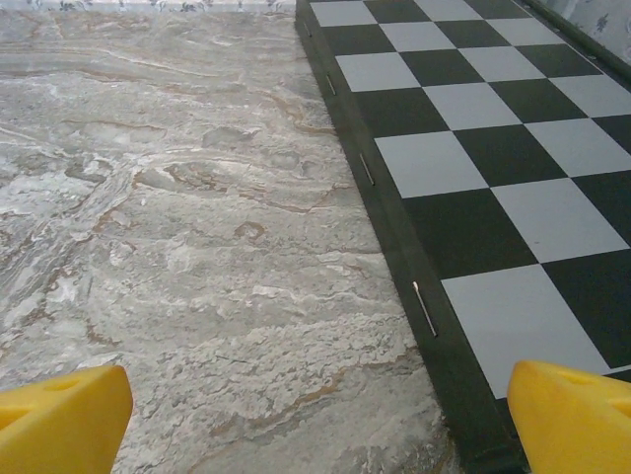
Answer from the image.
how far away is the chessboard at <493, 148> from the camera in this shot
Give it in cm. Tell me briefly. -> The camera is 18.1cm from the chessboard at <493, 148>.
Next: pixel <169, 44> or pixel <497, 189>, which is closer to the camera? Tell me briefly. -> Pixel <497, 189> is nearer.
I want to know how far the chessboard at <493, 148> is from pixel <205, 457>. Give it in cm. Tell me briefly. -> 17.7cm
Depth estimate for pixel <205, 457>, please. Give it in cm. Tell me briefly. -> Pixel <205, 457> sits about 13.3cm away.
